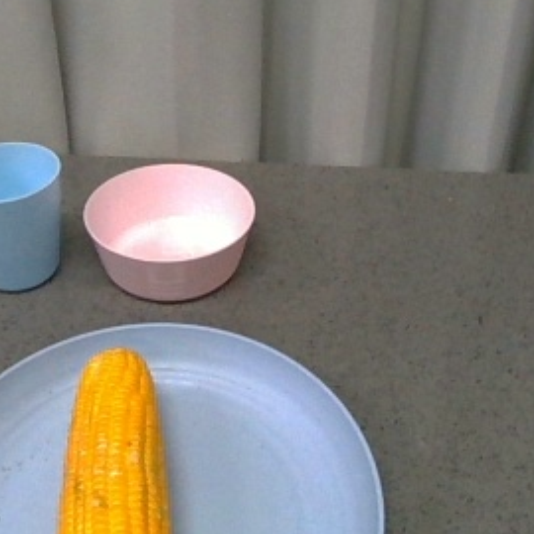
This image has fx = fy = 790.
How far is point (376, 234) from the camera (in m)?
0.60
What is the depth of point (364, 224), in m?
0.61
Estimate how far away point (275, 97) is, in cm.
69.2
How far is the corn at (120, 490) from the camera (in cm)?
35.4
